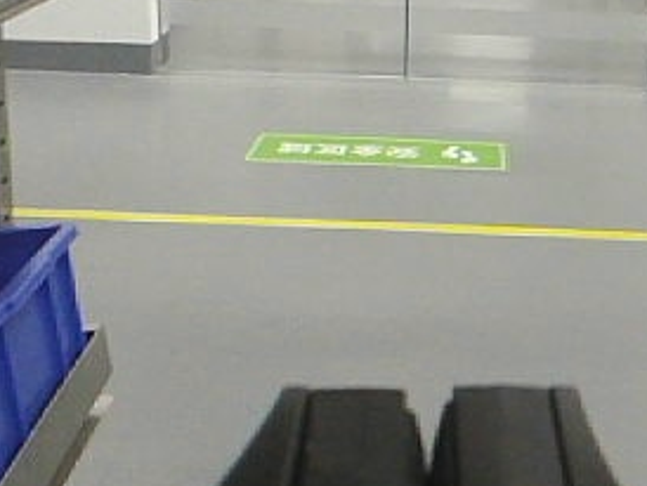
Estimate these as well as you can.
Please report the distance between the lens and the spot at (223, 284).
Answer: 8.4 feet
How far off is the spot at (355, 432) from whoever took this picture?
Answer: 0.4 feet
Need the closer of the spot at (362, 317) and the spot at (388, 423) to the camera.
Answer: the spot at (388, 423)
